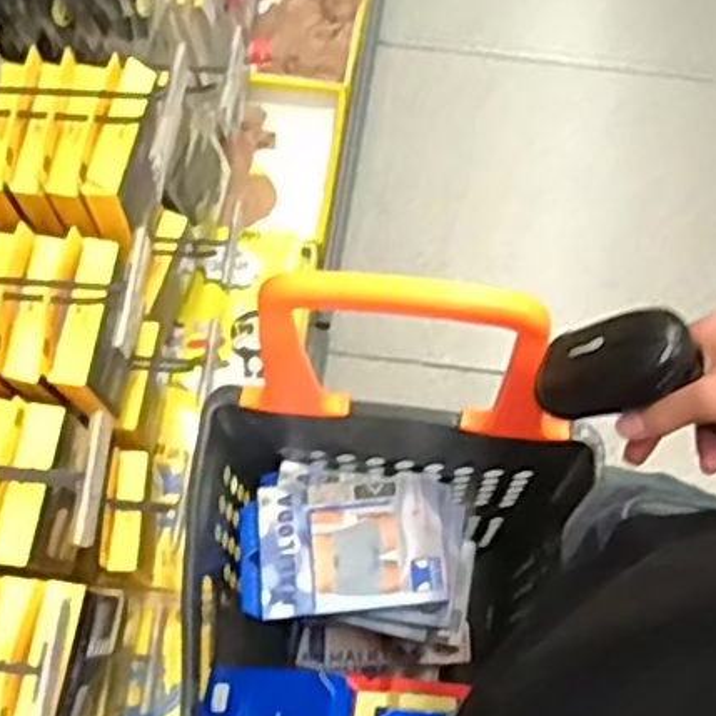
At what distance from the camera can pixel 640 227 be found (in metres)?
1.71

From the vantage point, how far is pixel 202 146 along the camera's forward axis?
1197 mm

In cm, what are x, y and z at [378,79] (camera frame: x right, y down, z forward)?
(3.7, -48.5, 163.7)

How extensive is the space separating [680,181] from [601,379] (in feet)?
4.25

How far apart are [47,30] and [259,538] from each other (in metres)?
0.55

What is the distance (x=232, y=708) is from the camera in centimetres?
91.5

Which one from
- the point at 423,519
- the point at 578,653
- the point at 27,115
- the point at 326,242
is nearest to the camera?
the point at 578,653

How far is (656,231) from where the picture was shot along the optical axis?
1707mm

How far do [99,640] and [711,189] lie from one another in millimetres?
1321

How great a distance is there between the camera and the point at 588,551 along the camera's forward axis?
2.257 feet

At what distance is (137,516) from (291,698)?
298 mm

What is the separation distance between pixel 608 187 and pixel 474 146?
261mm

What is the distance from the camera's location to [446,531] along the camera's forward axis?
3.257 feet

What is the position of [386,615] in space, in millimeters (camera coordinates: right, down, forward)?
(32, 276, 996)

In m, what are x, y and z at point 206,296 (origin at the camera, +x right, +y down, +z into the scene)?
(-0.218, -0.089, 1.375)

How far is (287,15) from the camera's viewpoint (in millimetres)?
1560

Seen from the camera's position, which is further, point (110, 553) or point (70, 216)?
point (110, 553)

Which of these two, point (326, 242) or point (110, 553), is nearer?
point (110, 553)

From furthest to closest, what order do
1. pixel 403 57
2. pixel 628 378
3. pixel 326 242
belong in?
1. pixel 403 57
2. pixel 326 242
3. pixel 628 378

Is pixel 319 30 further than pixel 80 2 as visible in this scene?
Yes

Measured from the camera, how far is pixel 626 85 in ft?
5.46

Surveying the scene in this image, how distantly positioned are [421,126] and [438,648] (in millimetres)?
912

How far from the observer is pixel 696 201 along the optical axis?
5.522 feet
